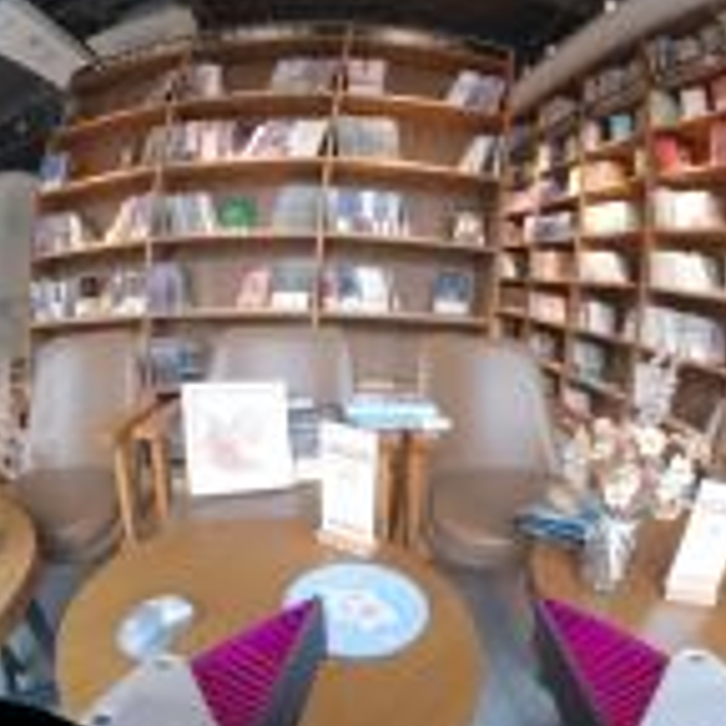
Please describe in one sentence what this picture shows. The picture shows a reading area with round wooden tables and padded chairs in front of tall wooden shelves filled with books, with parts of a gripper visible at the bottom edge.
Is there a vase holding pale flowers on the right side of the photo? Yes, a vase of pale flowers stands on the right side.
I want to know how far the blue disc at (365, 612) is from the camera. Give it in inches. 21.1
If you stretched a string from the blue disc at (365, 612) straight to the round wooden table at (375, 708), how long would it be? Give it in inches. 6.6
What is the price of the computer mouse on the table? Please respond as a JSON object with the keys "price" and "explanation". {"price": null, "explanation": "The price of the computer mouse cannot be determined from the photo."}
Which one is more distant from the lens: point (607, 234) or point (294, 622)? point (607, 234)
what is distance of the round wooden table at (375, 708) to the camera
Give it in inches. 14.6
